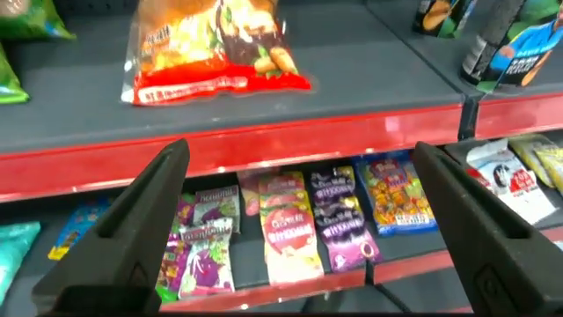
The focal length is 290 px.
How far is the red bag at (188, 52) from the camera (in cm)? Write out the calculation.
Real size ≈ 16.5 cm
Endpoints: (127, 52), (290, 52)
Size in pixels = 290 - 127 = 163 px
Distance = focal length × real size / size in pixels = 290 × 16.5 / 163 = 29.4 cm
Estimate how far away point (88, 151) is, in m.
0.246
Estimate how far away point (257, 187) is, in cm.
71.1
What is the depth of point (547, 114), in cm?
31.1
